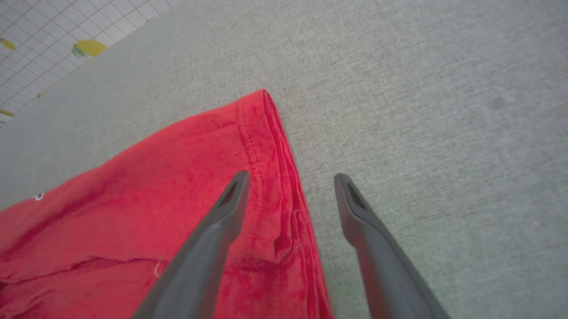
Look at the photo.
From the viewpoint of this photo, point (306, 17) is 6.7 inches away.
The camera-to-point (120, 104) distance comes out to 8.4 inches.
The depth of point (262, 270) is 4.3 inches.
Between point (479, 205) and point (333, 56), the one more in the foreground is point (479, 205).
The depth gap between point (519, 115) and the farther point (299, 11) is 3.0 inches.
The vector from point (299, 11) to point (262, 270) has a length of 7.5 inches.
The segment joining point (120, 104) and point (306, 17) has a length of 7.6 inches.
